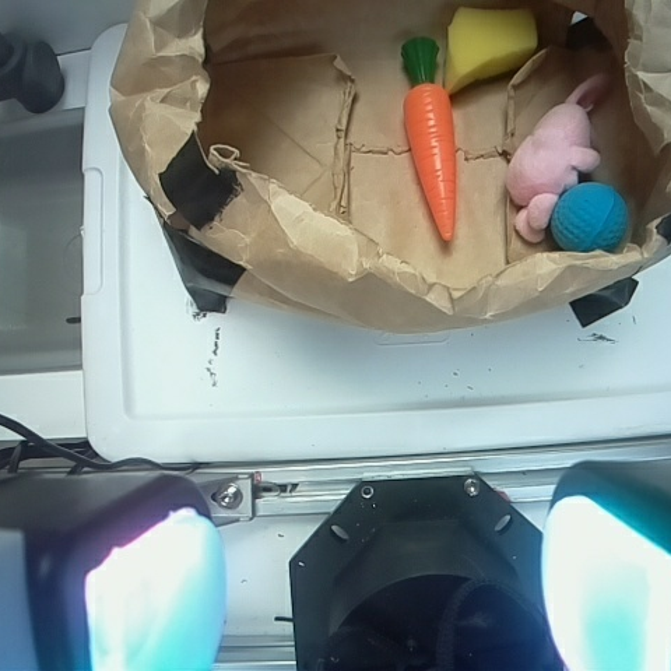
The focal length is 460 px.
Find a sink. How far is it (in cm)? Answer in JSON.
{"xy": [9, 267], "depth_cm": 29.1}
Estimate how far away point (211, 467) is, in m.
0.278
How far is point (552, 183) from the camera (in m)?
0.247
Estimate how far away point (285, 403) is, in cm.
27.8
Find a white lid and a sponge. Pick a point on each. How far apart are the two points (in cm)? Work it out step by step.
White lid: pixel (428, 379), depth ≈ 27.7 cm
Sponge: pixel (487, 42), depth ≈ 26.2 cm
Difference across the image ≈ 20.2 cm
Depth difference = 27.7 - 26.2 = 1.5 cm
Distance = √(difference across the image² + depth difference²) = √(20.2² + 1.5²) = 20.3 cm
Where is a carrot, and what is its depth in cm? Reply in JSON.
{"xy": [431, 137], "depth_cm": 26.7}
